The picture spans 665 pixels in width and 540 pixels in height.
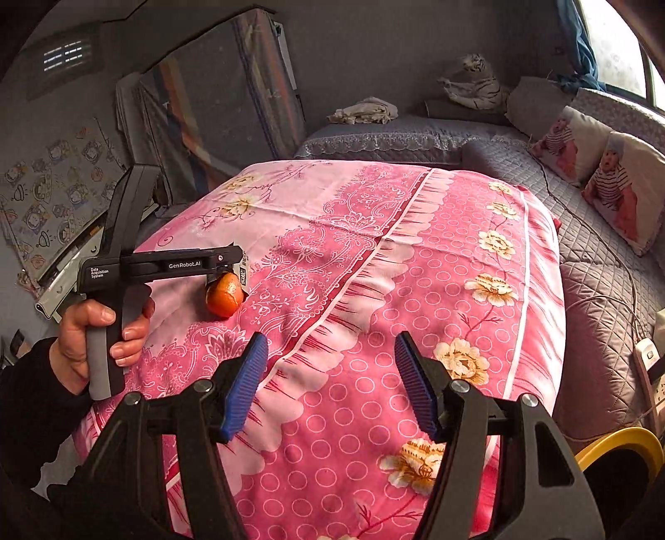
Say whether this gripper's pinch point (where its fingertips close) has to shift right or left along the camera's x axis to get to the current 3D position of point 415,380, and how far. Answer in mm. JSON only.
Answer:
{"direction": "right", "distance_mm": 31}

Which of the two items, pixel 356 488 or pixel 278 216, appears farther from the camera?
pixel 278 216

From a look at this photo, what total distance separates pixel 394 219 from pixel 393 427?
270 millimetres

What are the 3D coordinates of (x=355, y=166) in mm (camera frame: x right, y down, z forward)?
(48, -213, 496)

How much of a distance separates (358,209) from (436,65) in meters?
2.116

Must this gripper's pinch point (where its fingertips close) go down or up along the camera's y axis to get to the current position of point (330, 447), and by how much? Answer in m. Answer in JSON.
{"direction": "down", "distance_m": 0.086}

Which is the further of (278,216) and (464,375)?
(278,216)

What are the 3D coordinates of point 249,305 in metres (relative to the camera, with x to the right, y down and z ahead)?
(-0.093, 0.040, 0.275)

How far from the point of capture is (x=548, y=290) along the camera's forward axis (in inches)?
8.71

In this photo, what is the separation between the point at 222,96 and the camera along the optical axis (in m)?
1.610

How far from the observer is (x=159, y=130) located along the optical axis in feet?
6.162

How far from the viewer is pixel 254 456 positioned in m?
0.147

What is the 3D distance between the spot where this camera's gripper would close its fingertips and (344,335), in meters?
0.099

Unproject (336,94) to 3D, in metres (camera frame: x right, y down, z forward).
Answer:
(0.036, -1.554, 1.868)

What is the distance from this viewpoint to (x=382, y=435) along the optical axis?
14.4 cm

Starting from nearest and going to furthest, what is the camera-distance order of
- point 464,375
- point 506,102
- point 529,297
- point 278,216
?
point 464,375 → point 529,297 → point 278,216 → point 506,102

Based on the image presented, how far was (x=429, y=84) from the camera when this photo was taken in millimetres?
1613

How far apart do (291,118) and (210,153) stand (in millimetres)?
855

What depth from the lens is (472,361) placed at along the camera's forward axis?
0.170 m

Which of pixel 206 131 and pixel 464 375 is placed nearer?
pixel 464 375

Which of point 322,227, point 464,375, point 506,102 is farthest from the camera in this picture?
point 506,102

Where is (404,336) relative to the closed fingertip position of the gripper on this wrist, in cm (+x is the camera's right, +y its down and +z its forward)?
(3.2, -0.6, -1.6)

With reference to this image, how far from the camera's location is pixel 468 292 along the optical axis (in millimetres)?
217

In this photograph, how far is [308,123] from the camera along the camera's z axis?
205.1 cm

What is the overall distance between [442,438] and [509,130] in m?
2.012

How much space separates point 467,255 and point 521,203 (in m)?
0.191

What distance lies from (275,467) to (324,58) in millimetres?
2507
